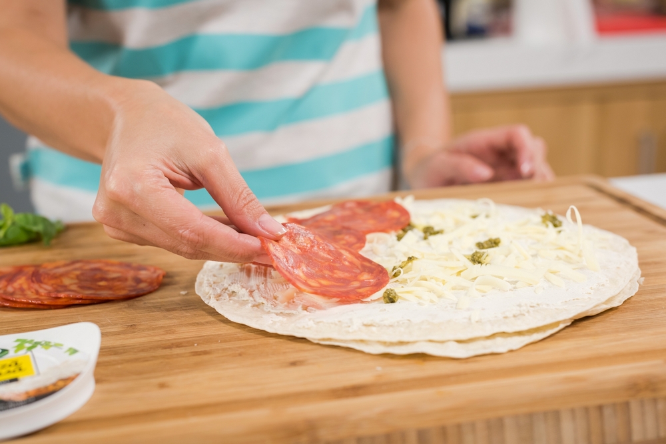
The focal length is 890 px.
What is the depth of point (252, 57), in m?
0.73
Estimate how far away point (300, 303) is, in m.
0.52
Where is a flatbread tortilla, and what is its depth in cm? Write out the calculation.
Location: (435, 315)
Endpoints: (206, 302), (639, 275)
Span in pixels = sqrt((639 - 206)**2 + (302 - 275)**2) = 434 px
Actual span ~ 24.5 cm
Depth = focal length * actual span / span in pixels = 890 * 24.5 / 434 = 50.2 cm
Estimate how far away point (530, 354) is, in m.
0.47
